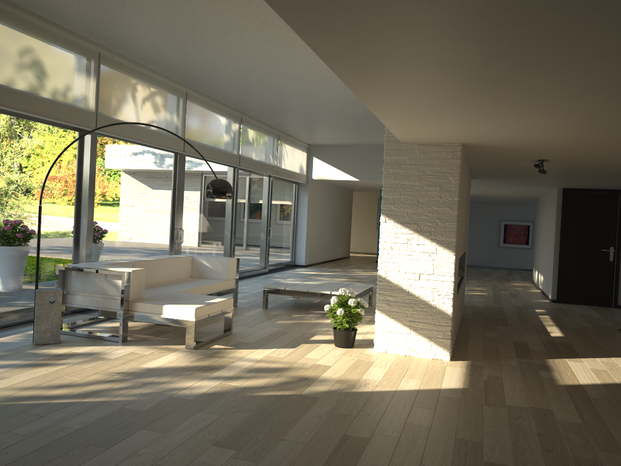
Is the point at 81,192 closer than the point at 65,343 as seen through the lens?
No

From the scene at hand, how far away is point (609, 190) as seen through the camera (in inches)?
350

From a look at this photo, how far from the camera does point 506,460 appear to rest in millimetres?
2808

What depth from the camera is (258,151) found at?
412 inches

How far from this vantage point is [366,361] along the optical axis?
15.3ft

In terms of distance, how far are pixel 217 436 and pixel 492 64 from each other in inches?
92.8

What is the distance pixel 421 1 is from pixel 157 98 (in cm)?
601

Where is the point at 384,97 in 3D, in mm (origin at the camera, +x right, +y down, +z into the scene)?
(438, -765, 3199)

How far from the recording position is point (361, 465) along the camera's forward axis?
2675 mm

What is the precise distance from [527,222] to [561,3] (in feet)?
50.3

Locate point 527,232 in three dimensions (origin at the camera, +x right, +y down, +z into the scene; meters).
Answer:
(6.45, 0.20, 16.00)

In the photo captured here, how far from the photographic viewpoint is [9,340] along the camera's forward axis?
4752 mm

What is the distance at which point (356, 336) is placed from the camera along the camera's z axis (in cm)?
566

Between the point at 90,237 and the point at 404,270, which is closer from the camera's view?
the point at 404,270

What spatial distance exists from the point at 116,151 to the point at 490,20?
553 cm

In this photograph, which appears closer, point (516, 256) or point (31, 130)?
point (31, 130)

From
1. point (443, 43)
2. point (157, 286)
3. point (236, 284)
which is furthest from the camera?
point (236, 284)

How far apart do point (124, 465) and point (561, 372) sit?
3.68m

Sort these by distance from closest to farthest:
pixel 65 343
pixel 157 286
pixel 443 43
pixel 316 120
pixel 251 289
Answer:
pixel 443 43, pixel 65 343, pixel 157 286, pixel 251 289, pixel 316 120

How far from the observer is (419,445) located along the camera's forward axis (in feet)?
9.66

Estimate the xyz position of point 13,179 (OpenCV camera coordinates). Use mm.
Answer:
(-2910, -452, 5272)

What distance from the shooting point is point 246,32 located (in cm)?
541

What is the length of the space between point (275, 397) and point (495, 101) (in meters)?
2.35
